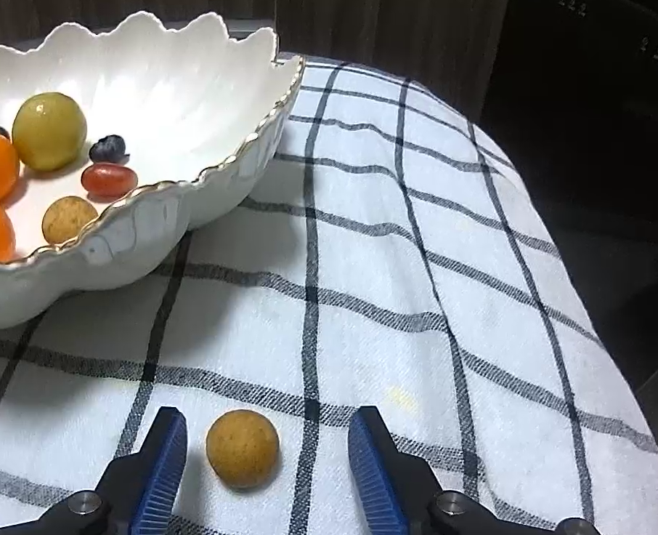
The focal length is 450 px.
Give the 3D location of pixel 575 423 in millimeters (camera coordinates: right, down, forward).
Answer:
(94, 55, 141)

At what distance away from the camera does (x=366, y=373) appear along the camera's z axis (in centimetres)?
15.3

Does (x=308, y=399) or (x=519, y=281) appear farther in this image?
(x=519, y=281)

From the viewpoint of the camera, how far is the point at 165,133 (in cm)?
25.6

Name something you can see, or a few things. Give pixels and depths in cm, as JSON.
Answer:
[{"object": "tan round fruit", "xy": [243, 448], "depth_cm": 11.5}]

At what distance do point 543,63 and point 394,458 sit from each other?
670 millimetres

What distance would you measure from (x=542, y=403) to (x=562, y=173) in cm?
51.9

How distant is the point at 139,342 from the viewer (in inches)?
6.16

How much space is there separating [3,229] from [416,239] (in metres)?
0.18

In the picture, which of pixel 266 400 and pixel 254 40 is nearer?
pixel 266 400

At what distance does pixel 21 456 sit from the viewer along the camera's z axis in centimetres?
11.5

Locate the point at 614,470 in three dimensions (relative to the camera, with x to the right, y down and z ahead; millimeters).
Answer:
(108, 70, 127)

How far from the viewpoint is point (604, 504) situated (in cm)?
11.7

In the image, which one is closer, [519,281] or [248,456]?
[248,456]

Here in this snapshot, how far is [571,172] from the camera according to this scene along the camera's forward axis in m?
0.54

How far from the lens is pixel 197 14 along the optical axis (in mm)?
670

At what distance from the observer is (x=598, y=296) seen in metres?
0.48

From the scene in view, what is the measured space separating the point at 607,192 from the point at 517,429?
45.7 cm
